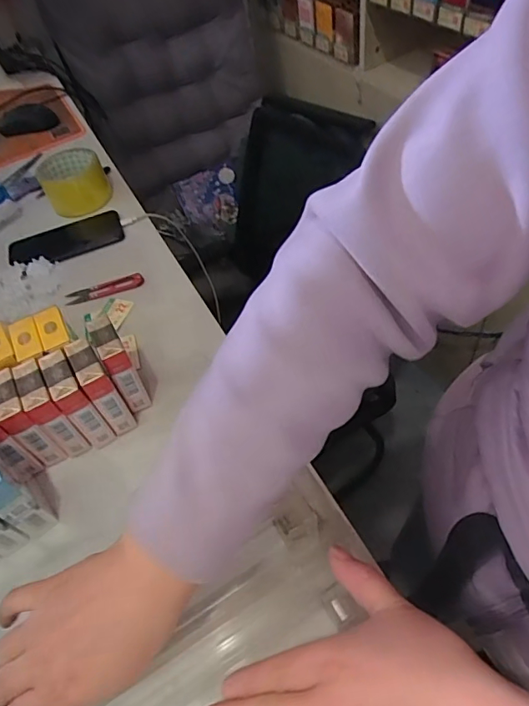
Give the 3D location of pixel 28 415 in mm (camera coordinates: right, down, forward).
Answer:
(-190, 50, 385)

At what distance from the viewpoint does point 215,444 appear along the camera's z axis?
263mm

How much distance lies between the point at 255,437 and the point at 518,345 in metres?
0.19

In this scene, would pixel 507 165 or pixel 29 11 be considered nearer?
pixel 507 165

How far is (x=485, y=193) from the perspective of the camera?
0.20 meters

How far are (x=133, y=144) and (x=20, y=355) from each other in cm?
96.1

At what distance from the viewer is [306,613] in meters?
0.34

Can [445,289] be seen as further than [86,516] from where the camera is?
No

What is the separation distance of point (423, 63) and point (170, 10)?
25.07 inches

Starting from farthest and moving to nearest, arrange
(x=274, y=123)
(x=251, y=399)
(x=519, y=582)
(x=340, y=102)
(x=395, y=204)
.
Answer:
1. (x=340, y=102)
2. (x=274, y=123)
3. (x=519, y=582)
4. (x=251, y=399)
5. (x=395, y=204)

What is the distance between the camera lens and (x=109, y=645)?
264mm

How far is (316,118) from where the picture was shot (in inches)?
46.04

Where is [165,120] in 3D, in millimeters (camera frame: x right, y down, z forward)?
(-255, -598, 1230)

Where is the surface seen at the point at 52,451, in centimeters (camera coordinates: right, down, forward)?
(-19.0, 8.8, 42.8)

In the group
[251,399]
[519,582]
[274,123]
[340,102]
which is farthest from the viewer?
[340,102]

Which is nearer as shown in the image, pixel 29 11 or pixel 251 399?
pixel 251 399

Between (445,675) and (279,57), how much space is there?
1377 millimetres

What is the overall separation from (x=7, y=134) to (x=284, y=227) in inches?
23.23

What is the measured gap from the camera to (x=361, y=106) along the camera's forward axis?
1.11 metres

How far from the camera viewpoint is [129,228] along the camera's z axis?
25.48 inches

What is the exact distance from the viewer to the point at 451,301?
24.3cm

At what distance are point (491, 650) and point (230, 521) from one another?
23.1 cm

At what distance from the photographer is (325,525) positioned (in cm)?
37.0
